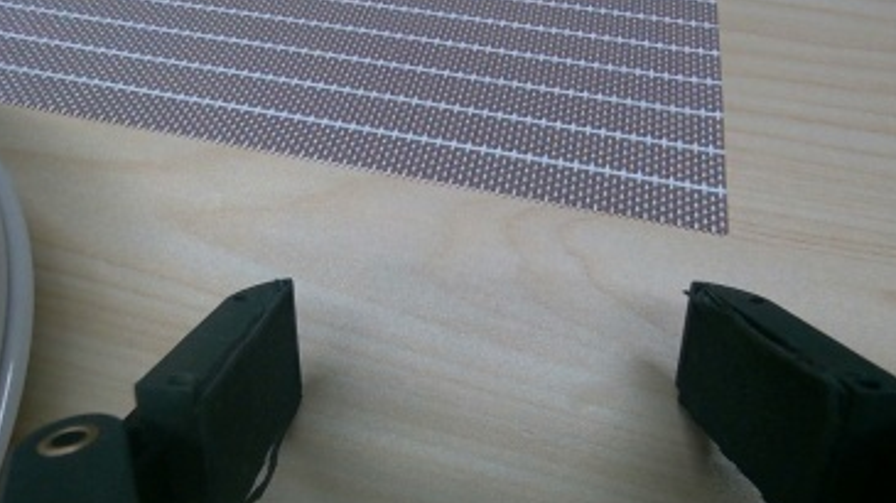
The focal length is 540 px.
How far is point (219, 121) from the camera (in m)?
0.139
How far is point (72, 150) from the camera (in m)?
0.135
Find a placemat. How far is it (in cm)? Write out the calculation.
Position in the image: (524, 89)
Edges: (28, 107), (720, 107)
Apparent size = 720 − 28 = 692 px
Real size ≈ 18.5 cm
Depth = focal length × real size / apparent size = 540 × 18.5 / 692 = 14.4 cm
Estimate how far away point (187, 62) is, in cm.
15.1
